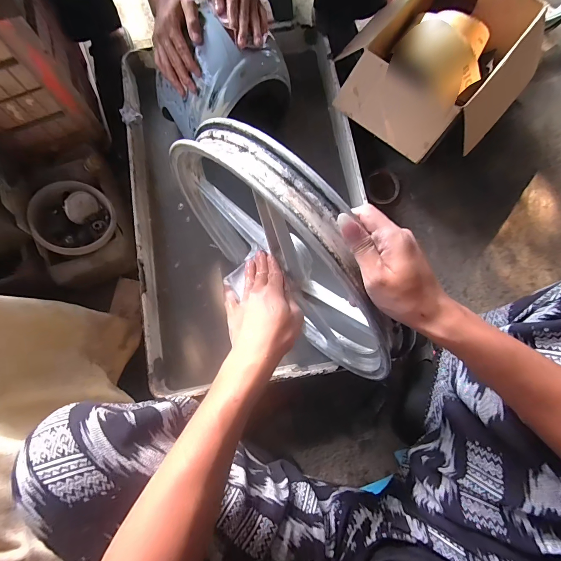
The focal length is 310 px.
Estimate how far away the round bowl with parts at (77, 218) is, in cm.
63.4
